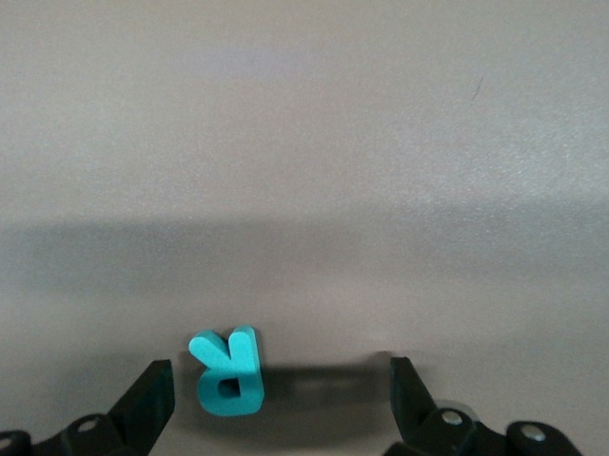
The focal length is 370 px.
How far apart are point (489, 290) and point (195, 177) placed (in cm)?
13.0

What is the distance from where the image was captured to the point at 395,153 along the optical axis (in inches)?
5.87

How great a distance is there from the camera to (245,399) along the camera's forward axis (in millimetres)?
147

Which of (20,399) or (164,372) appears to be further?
(20,399)

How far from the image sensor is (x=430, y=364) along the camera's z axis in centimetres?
15.2

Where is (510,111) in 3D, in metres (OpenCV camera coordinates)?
(0.082, -0.047, 0.146)

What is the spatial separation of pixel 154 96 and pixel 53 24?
5.3cm

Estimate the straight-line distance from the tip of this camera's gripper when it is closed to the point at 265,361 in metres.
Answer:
0.011

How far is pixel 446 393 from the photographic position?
0.498ft

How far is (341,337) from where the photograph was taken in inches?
6.03

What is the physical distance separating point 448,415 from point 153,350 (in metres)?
0.119

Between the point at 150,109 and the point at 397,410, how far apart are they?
0.510ft

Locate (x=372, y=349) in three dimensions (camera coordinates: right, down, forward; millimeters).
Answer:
(28, 50, 153)

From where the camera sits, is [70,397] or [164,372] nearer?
[164,372]

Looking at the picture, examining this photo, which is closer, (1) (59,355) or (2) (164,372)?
(2) (164,372)

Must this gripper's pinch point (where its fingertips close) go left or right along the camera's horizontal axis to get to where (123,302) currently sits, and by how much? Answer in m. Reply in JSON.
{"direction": "left", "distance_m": 0.068}

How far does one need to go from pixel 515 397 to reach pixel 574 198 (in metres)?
0.085

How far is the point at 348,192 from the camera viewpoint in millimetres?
151

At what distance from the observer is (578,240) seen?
5.78 inches

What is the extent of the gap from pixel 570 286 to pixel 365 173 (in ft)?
0.311

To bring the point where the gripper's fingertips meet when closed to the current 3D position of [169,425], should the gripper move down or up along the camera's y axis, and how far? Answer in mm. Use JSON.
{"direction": "down", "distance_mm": 25}

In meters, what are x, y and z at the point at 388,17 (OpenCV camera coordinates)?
(0.033, -0.086, 0.147)

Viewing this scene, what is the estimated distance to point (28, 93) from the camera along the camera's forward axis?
0.510 feet

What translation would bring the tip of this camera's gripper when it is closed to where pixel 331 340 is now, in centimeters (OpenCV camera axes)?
(2.1, -1.3, -1.0)

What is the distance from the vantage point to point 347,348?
0.153m
